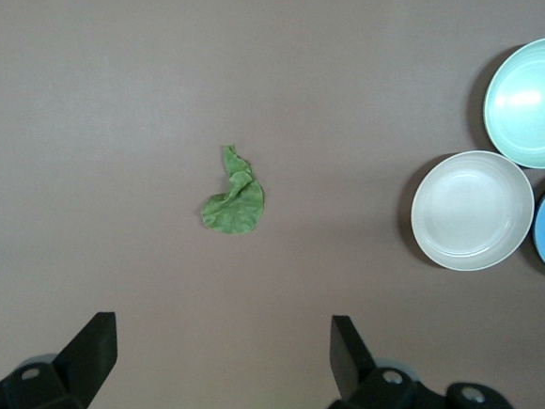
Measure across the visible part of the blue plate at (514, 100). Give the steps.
Physical span ≈ 16.5 cm
Edge pixels: (514, 53), (514, 161)
Span in pixels = 161 - 53 = 108 px
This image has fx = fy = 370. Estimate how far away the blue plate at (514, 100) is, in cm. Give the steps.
Distance from the camera = focal length × physical span / span in pixels = 370 × 16.5 / 108 = 56.5 cm
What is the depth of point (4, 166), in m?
0.605
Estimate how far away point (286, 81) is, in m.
0.581
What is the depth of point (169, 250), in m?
0.626
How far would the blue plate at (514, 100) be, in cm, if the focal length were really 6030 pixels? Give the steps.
Distance from the camera = focal length × physical span / span in pixels = 6030 × 16.5 / 108 = 921.2 cm
